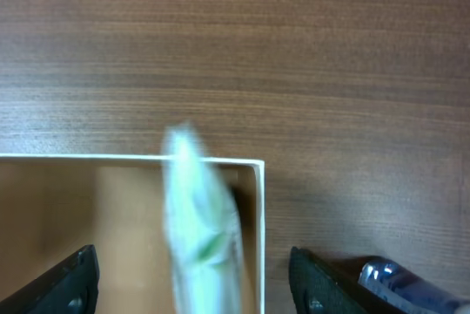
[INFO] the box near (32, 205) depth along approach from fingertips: 13.5 centimetres.
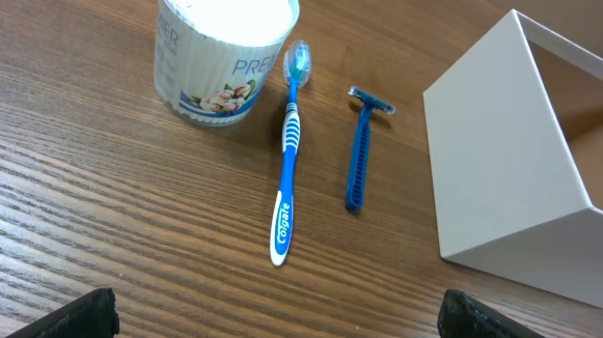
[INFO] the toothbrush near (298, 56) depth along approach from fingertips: 22.1 centimetres.
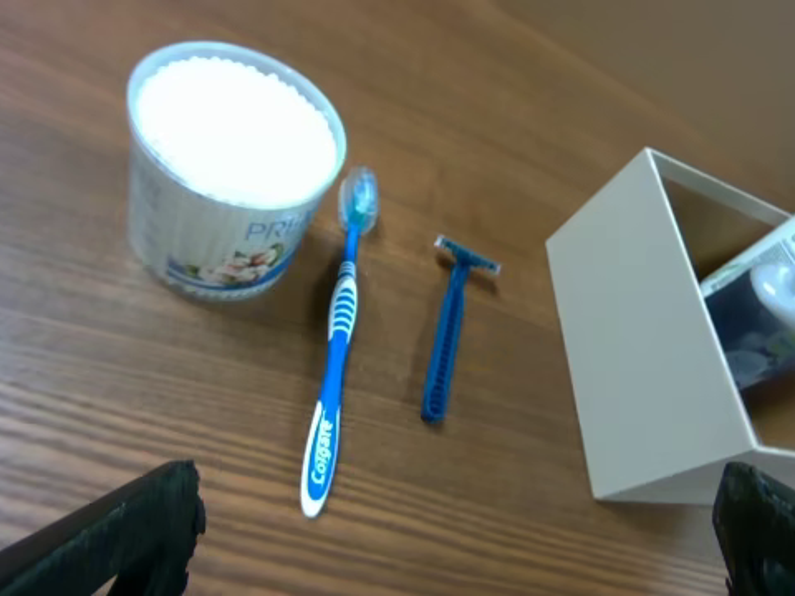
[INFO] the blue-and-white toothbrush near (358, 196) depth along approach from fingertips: 22.2 centimetres.
